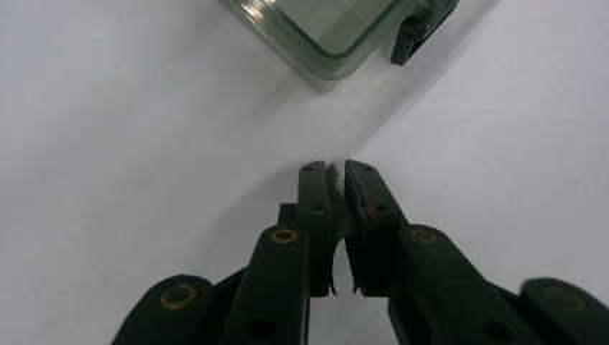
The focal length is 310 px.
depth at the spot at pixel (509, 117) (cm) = 10.9
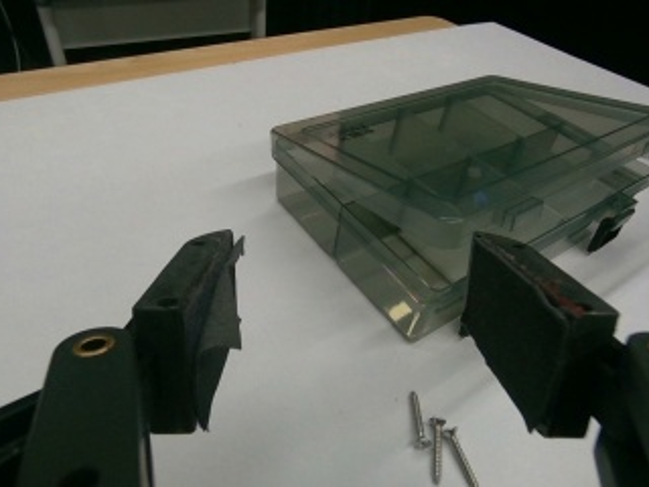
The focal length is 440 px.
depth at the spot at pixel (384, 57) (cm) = 48.1
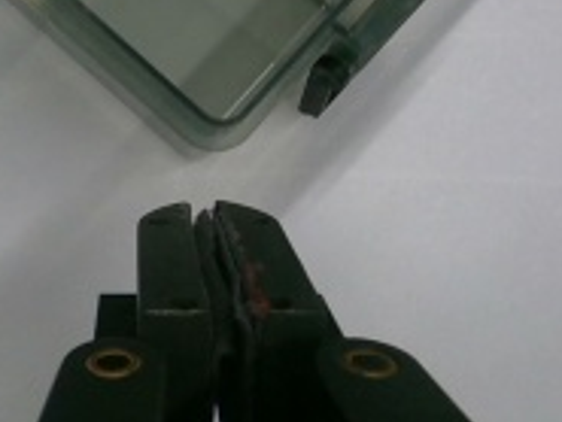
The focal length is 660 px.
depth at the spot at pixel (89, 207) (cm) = 13.6
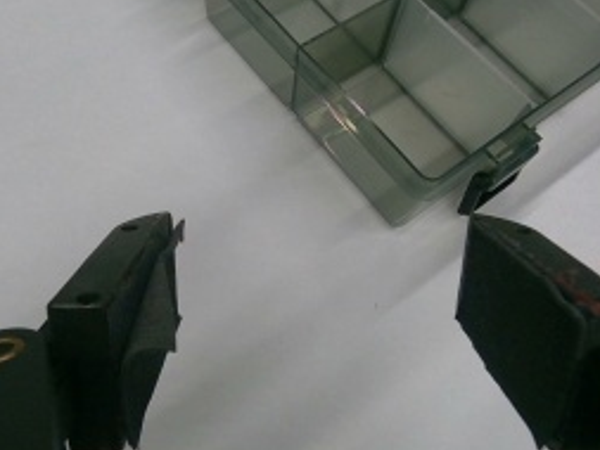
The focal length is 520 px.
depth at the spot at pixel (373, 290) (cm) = 18.4
